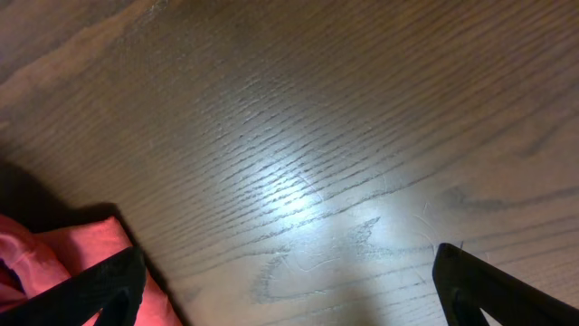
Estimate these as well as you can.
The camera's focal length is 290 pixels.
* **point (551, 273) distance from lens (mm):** 223
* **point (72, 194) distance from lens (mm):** 215
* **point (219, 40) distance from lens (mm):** 165
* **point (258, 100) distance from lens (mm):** 179
